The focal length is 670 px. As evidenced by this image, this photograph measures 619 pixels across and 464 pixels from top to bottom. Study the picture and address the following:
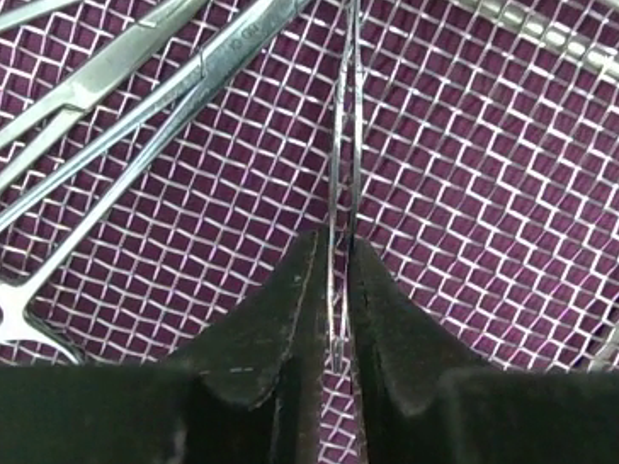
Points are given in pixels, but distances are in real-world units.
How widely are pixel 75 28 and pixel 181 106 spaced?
27 mm

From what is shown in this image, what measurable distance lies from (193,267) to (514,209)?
0.246 feet

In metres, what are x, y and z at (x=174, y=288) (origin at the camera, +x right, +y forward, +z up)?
(-0.031, 0.159, -0.013)

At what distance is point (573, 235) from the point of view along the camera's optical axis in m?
0.152

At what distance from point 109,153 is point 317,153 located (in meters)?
0.045

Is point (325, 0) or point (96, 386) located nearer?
point (96, 386)

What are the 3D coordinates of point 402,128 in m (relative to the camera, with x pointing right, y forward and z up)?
(0.020, 0.145, 0.023)

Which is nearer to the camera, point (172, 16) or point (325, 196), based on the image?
point (172, 16)

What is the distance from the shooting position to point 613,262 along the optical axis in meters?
0.154

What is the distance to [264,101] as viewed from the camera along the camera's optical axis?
0.140 metres

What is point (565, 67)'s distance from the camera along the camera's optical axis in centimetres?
13.8

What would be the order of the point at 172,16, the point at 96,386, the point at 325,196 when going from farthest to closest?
the point at 325,196, the point at 172,16, the point at 96,386

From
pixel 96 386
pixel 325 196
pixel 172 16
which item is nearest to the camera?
pixel 96 386

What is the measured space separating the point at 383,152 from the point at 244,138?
0.030m

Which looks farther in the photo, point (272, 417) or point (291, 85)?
point (291, 85)

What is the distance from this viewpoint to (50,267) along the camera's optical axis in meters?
0.152

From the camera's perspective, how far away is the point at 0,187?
0.479 ft

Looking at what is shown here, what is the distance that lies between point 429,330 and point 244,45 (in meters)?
0.071

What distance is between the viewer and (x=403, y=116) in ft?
0.462

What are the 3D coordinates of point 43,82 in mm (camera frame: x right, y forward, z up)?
(-56, 140, 32)

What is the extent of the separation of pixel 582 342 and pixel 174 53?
11.7cm

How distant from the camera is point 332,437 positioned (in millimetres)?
176

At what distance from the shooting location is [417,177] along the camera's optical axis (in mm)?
148
